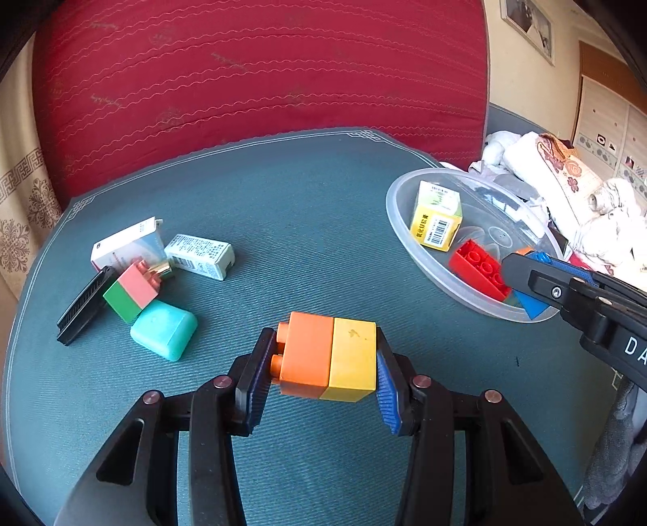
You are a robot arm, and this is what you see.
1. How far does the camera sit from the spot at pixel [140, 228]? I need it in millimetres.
179 millimetres
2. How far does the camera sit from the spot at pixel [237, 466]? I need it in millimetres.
105 millimetres
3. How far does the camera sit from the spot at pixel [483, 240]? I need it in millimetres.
234 millimetres
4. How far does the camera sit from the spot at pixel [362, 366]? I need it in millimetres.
91 millimetres
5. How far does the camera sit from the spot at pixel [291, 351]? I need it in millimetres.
93 millimetres
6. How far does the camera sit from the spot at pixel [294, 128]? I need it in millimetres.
561 millimetres
